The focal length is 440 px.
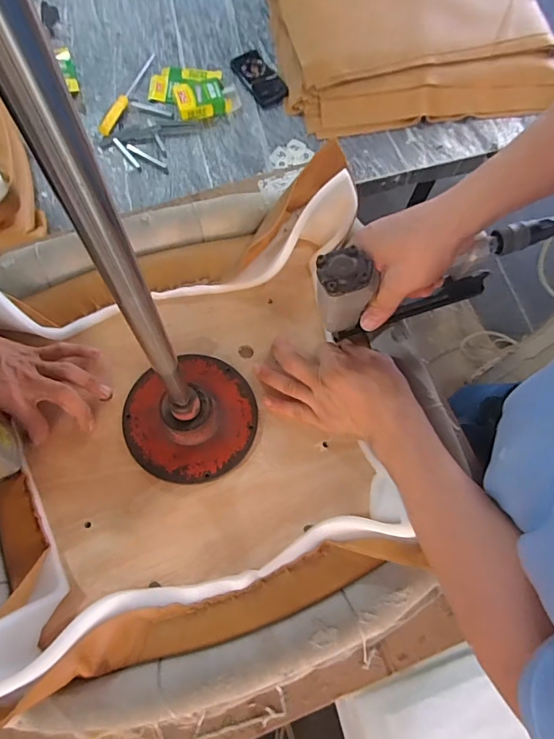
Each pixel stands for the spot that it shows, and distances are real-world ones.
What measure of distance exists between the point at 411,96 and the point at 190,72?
52.9cm

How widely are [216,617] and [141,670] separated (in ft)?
0.269

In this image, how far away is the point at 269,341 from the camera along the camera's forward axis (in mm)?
535

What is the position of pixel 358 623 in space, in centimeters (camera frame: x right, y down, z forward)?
(7.7, 24.5, 40.9)

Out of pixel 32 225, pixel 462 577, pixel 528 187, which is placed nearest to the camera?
pixel 462 577

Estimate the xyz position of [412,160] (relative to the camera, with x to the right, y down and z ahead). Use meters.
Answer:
(0.313, -0.480, 1.097)

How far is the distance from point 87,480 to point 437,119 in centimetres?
114.3

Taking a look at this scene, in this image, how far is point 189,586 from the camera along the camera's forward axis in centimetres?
42.3

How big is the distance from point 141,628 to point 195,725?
12.6 centimetres

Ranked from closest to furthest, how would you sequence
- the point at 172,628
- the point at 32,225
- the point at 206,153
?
1. the point at 172,628
2. the point at 32,225
3. the point at 206,153

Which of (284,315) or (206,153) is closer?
(284,315)

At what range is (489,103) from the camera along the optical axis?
3.748 ft

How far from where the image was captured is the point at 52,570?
0.421 m

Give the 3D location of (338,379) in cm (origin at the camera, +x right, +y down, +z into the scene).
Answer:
(6.3, 1.4, 46.6)

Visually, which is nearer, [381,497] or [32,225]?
[381,497]

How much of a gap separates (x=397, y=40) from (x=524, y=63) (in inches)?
12.53

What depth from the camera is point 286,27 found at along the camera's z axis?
1.100 m

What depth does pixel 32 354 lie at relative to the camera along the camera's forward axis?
0.476 metres

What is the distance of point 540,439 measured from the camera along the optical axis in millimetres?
316

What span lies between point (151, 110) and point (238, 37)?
12.31 inches

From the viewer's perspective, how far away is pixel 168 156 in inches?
41.25

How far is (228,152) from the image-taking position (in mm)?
1063
